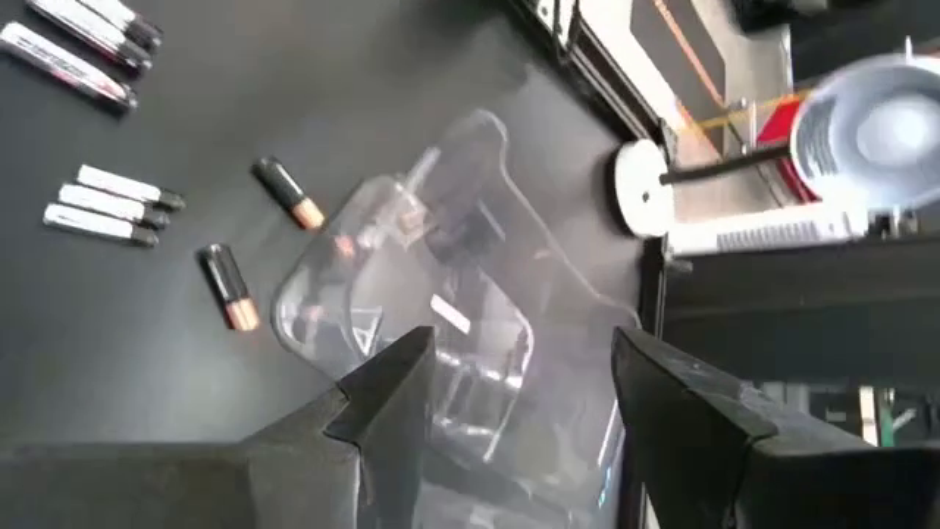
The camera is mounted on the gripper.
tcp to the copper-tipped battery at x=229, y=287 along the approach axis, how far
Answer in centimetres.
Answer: Approximately 15.4 centimetres.
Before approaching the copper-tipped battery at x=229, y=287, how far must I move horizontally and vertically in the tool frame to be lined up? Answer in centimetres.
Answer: Move 15.3 centimetres to the left and 5.1 centimetres down.
